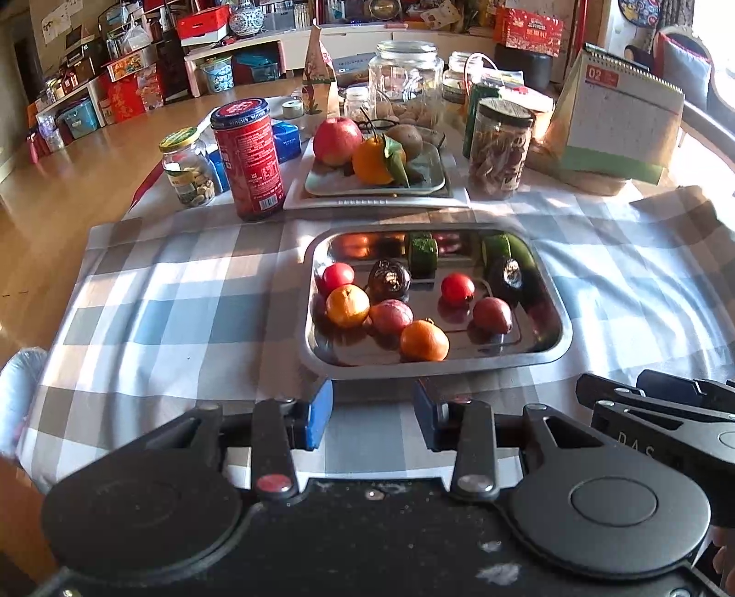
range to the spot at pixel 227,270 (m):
0.38
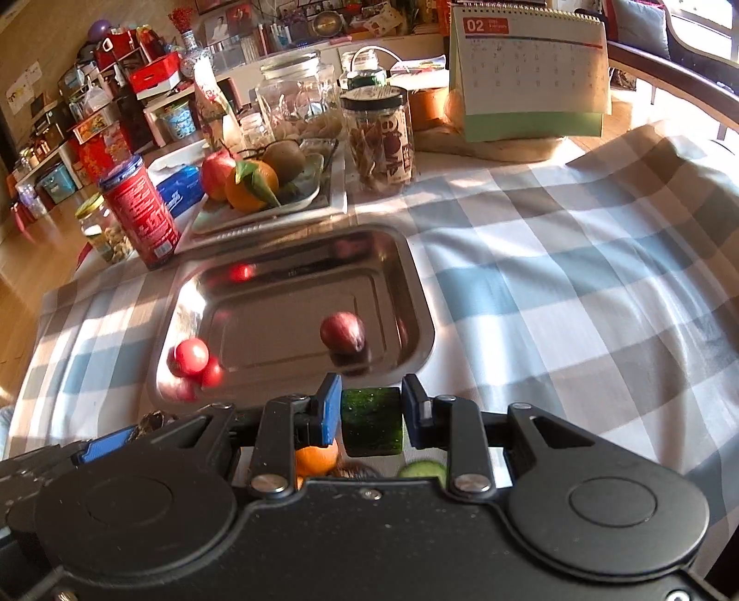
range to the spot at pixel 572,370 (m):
0.24
